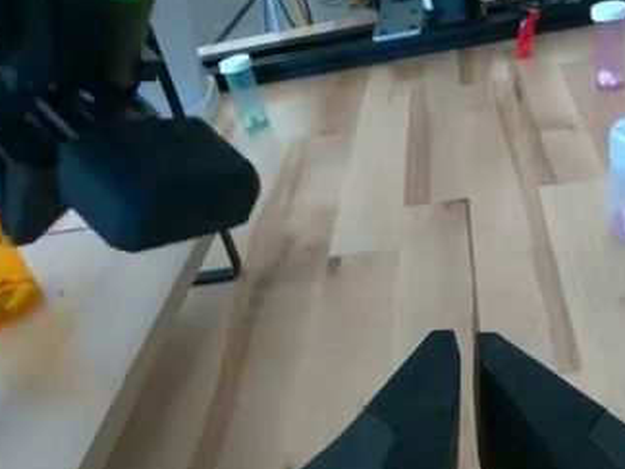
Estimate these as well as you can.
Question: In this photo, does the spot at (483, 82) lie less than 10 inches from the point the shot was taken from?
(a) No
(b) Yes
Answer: a

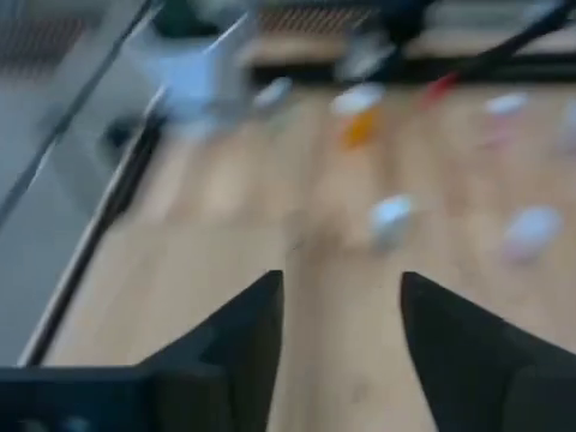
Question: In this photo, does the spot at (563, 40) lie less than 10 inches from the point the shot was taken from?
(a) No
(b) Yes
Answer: a

